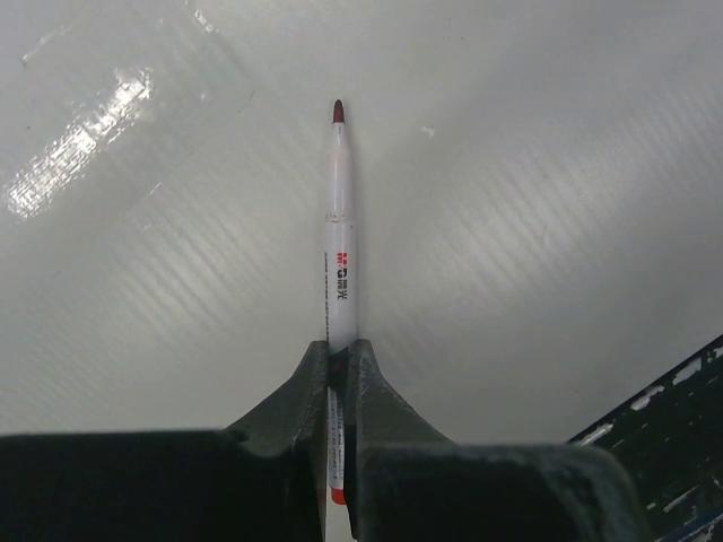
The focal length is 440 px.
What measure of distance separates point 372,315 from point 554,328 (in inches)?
2.56

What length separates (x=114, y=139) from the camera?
0.134 metres

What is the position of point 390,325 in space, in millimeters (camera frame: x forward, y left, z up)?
(153, -8, -18)

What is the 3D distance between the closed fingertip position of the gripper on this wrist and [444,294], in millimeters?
39

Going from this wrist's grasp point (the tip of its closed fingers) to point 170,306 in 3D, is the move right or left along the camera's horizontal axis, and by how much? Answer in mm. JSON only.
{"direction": "left", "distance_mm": 58}

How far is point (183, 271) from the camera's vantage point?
0.145 metres

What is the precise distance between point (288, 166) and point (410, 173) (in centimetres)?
3.9

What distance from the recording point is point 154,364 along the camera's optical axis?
0.152 m

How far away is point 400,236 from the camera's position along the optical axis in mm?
145

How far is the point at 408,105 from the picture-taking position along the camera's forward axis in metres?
0.135

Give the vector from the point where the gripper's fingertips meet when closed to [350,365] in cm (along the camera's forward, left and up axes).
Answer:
(-3.1, -0.4, 0.1)

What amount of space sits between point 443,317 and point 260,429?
0.088 metres

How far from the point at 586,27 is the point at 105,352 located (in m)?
0.188

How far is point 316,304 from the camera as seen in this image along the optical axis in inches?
5.89

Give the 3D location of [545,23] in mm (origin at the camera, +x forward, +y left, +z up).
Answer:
(131, -54, 76)

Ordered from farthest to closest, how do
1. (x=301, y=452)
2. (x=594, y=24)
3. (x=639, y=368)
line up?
1. (x=639, y=368)
2. (x=594, y=24)
3. (x=301, y=452)

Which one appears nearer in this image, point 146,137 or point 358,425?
point 358,425

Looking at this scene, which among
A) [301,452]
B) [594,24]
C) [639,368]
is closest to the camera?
[301,452]

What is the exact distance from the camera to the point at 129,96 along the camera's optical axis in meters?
0.131

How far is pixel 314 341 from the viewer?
0.461 feet

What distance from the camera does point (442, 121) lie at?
137 mm

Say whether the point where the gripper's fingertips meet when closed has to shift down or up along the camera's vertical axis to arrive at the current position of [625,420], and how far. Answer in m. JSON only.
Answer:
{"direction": "down", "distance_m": 0.030}

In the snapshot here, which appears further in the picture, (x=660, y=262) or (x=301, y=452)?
(x=660, y=262)

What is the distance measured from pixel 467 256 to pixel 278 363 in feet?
0.245

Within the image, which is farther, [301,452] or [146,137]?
[146,137]

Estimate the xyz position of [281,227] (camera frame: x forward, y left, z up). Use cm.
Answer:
(14.3, 2.8, 1.5)

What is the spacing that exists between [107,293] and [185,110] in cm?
6.5
